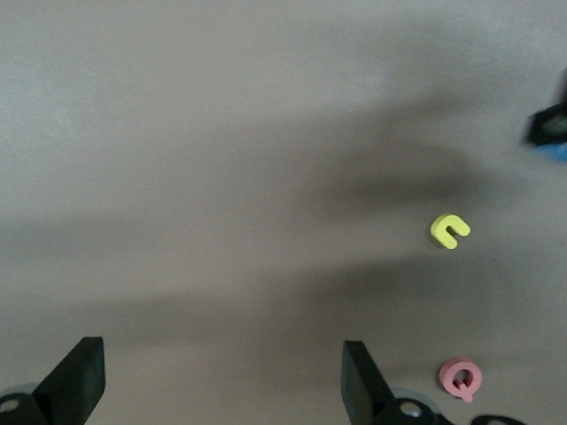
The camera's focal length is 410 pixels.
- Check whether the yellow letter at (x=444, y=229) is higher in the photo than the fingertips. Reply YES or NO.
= YES.
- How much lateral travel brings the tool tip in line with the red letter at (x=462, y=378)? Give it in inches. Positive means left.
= -7.5
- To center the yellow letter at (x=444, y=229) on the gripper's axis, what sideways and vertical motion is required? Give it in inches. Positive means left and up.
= [-6.4, 1.2]
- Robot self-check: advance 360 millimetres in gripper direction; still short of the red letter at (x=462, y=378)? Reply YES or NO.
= NO.
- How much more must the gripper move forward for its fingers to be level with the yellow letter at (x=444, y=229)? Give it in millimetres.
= 153
